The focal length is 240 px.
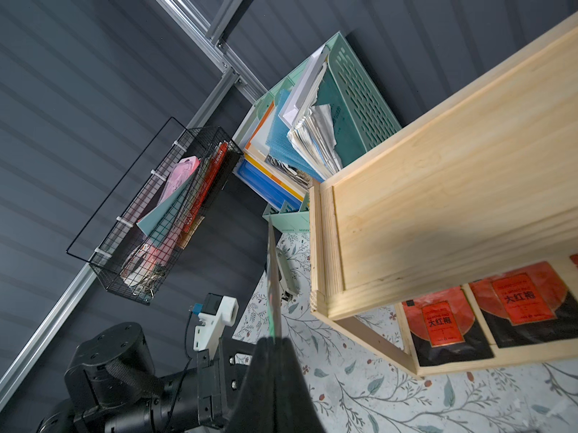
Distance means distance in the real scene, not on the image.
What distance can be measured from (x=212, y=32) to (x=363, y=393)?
794mm

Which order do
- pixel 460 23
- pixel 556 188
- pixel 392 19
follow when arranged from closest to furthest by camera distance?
pixel 556 188
pixel 460 23
pixel 392 19

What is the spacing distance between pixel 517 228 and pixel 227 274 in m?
0.64

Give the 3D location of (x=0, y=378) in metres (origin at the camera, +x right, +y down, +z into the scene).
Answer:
(-0.537, 0.282, 0.427)

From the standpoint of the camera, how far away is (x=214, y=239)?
67.5 cm

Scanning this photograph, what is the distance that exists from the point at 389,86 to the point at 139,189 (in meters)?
0.62

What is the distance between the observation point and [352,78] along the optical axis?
481 mm

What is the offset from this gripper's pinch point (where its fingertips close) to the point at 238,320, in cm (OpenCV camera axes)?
(-14.5, 22.8, 60.0)

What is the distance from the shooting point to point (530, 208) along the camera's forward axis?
0.16m

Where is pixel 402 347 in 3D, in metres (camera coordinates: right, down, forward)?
(0.166, 0.181, 0.372)

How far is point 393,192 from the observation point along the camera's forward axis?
251 millimetres

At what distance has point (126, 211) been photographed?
1.748ft

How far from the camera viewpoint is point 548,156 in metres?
0.17

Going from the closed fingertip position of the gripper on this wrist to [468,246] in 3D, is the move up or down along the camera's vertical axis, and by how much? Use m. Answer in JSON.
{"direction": "up", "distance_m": 0.030}

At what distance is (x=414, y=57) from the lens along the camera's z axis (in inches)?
19.09

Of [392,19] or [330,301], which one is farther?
[392,19]

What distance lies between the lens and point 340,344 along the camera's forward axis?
439 millimetres

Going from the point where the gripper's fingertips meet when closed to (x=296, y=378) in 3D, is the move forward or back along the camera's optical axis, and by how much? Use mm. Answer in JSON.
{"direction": "back", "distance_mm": 22}

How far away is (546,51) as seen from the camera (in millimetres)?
217

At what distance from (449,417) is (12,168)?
79.4 centimetres

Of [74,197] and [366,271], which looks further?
[74,197]

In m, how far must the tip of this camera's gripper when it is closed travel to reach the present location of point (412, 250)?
0.15

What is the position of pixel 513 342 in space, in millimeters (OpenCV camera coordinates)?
(241, 127, 278)

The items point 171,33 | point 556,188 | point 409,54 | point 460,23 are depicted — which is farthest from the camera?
point 171,33

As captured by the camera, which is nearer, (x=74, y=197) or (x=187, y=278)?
(x=74, y=197)

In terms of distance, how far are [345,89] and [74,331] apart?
28.43 inches

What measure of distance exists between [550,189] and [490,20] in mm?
388
